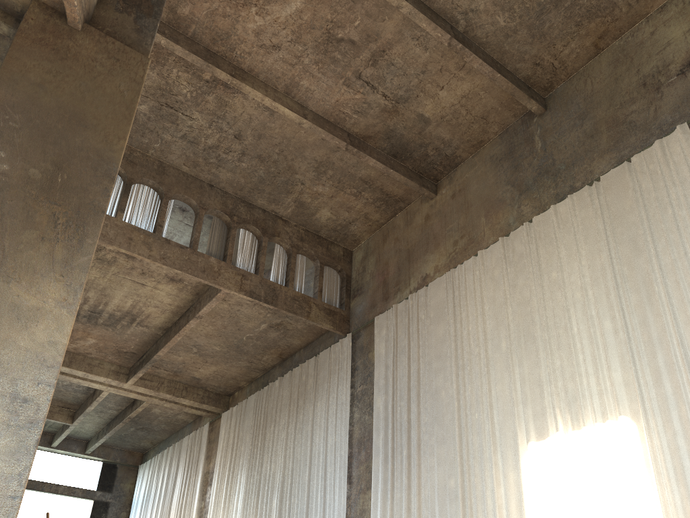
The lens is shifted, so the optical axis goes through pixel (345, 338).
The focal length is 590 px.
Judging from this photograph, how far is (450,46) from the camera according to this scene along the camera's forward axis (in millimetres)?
10849

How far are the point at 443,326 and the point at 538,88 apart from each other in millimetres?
5178

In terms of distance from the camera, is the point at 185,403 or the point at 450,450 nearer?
the point at 450,450

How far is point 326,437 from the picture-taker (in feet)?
48.3

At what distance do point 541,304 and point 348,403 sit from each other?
5.76 metres

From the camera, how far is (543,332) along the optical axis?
10022 millimetres

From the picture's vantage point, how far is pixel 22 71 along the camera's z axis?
503cm

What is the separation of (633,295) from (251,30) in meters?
8.26

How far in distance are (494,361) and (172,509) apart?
15587mm

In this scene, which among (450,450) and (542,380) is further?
(450,450)

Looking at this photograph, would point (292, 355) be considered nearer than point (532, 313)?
No

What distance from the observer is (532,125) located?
12232 mm

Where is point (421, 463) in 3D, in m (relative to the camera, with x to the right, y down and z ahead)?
(1.50, 2.44, 11.63)

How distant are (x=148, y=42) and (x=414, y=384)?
27.0 feet

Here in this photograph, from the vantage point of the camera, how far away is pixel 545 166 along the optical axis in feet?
37.9

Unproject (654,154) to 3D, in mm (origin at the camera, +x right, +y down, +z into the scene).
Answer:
(4899, -2925, 9369)

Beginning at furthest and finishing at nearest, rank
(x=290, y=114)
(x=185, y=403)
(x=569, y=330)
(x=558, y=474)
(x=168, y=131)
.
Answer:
(x=185, y=403) > (x=168, y=131) > (x=290, y=114) > (x=569, y=330) > (x=558, y=474)

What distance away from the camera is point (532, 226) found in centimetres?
1106

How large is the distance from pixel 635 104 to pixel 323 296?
865cm

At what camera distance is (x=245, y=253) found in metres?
15.1

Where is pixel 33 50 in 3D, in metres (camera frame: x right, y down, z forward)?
(-2.72, -2.51, 5.16)

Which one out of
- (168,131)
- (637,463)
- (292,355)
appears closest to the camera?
(637,463)

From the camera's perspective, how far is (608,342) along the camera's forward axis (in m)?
8.97
